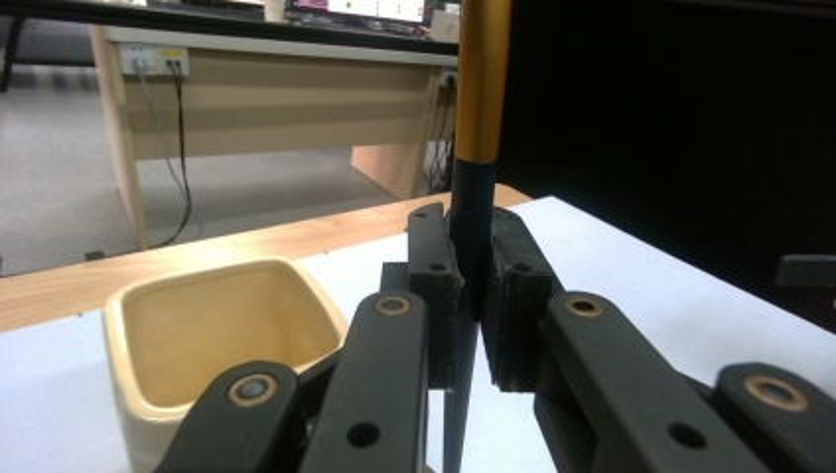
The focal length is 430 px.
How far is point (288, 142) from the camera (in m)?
1.628
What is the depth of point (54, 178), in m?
1.882
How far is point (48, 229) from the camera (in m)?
1.553
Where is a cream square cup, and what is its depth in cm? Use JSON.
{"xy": [196, 322], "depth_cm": 20.8}
